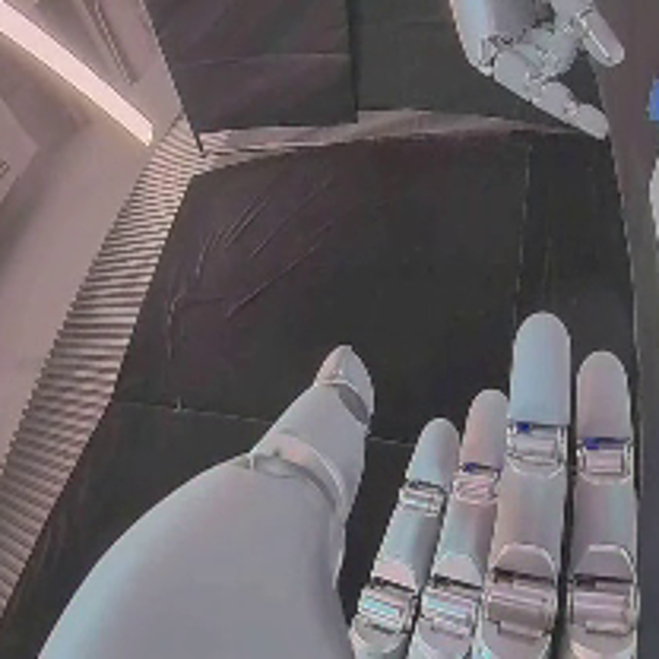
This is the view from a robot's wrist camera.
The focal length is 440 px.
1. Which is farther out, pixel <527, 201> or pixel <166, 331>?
Pixel <166, 331>.
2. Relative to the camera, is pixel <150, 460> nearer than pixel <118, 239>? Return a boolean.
True
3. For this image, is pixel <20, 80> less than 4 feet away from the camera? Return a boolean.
False
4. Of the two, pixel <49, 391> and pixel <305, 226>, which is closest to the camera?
Pixel <305, 226>.
